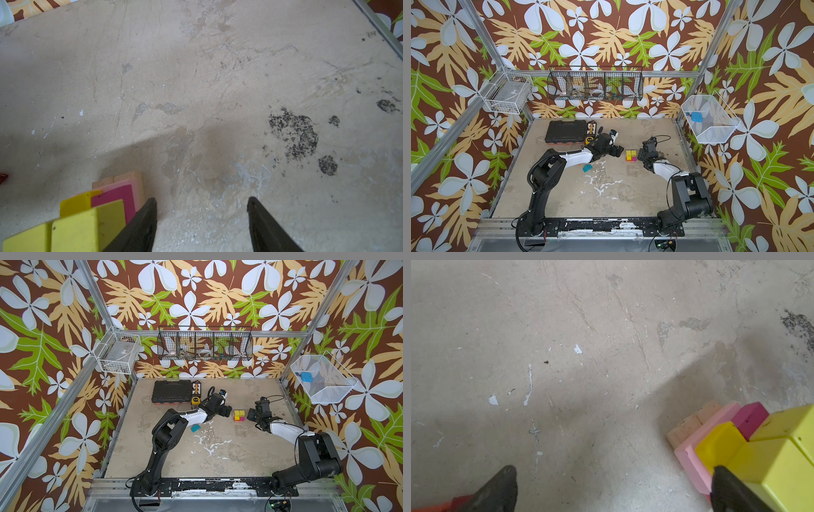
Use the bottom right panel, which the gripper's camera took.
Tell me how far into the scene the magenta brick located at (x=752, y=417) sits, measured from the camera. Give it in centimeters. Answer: about 14.6cm
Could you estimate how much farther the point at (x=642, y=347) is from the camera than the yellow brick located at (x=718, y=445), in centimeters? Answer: about 6.0cm
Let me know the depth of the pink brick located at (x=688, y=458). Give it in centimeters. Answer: about 14.6cm
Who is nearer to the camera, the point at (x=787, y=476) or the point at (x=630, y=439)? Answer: the point at (x=787, y=476)
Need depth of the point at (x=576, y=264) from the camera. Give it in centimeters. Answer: about 20.7cm
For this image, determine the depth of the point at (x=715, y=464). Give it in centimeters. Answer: about 13.5cm
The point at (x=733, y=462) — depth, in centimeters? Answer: about 13.2cm
